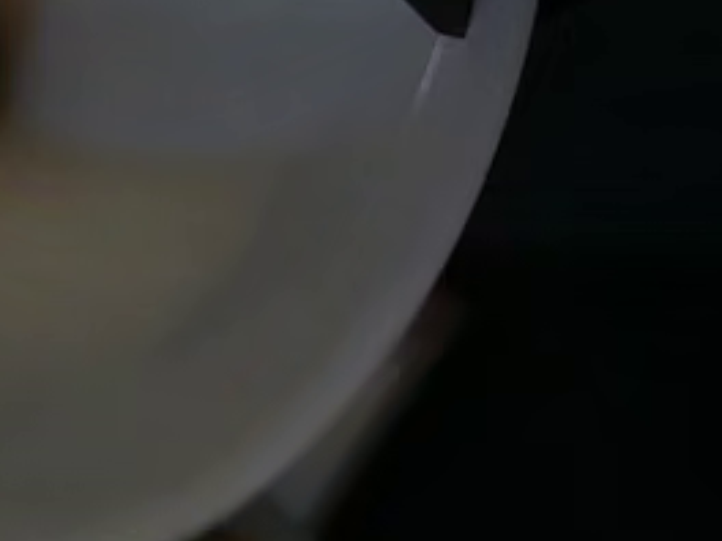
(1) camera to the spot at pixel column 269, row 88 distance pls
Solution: 136 mm or so.
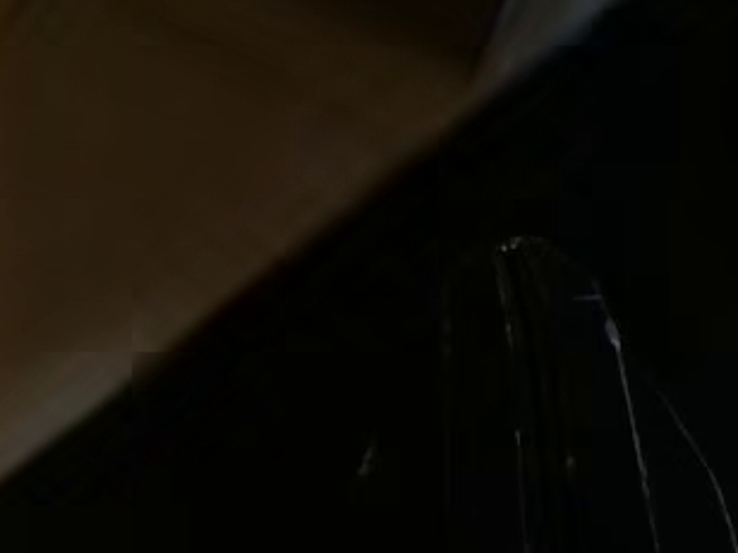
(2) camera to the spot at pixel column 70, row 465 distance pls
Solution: 678 mm or so.
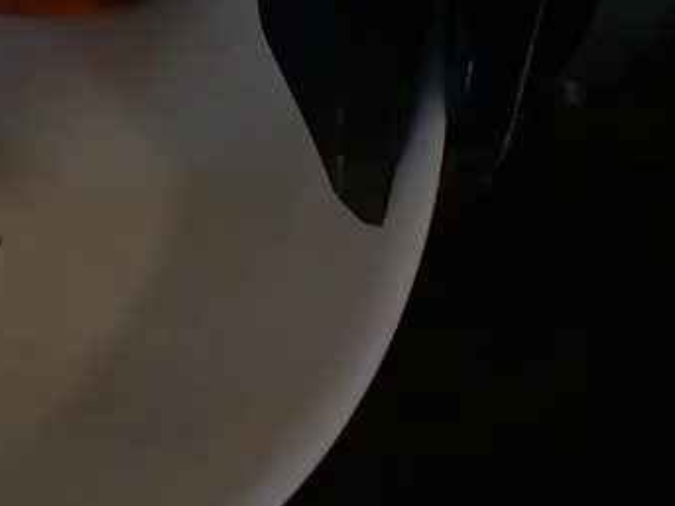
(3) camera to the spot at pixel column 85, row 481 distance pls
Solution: 122 mm or so.
